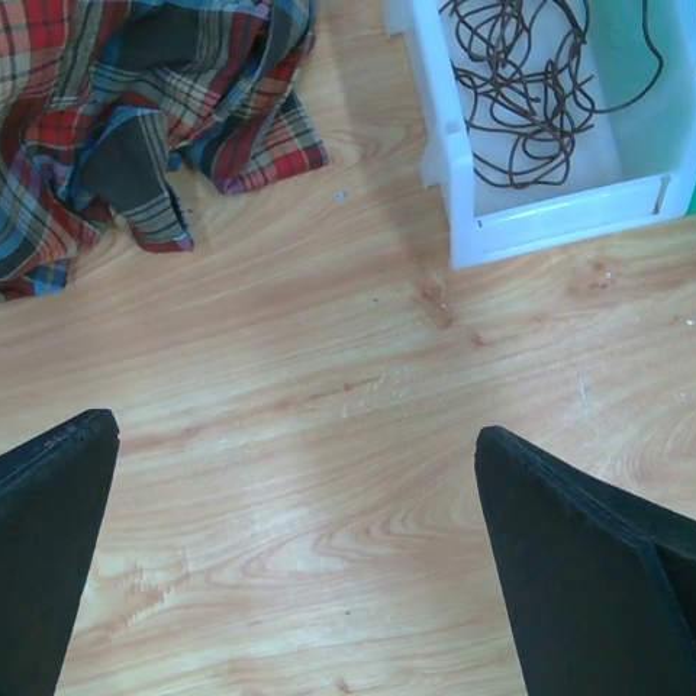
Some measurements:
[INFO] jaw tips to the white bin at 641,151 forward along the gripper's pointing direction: 21 centimeters
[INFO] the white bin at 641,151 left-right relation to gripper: right
